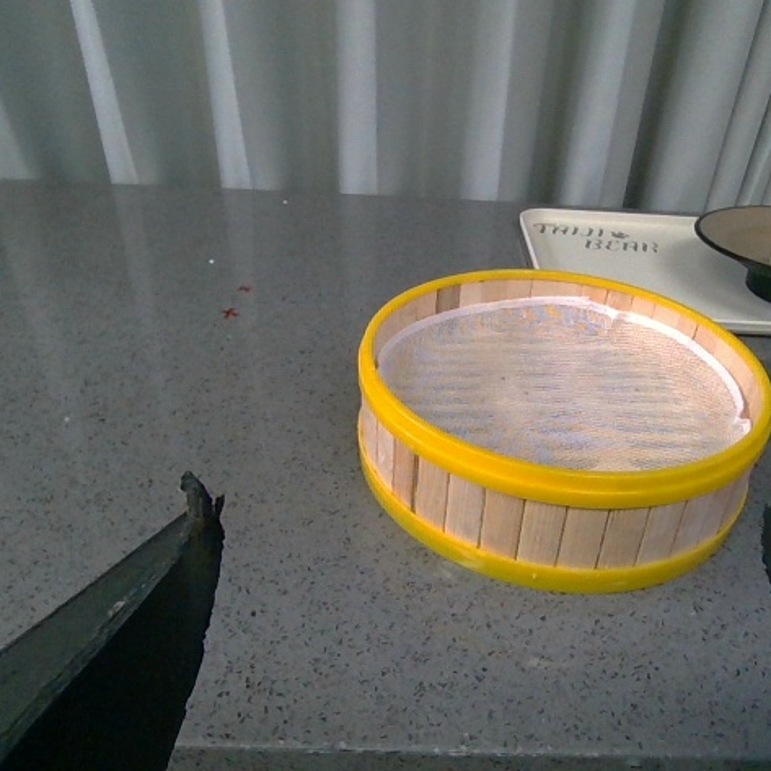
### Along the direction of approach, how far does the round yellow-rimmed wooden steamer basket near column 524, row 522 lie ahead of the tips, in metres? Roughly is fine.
Something like 0.14 metres.

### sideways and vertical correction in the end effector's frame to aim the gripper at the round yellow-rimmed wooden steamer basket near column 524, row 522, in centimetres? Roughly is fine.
The gripper should go 3 centimetres right and 12 centimetres down.

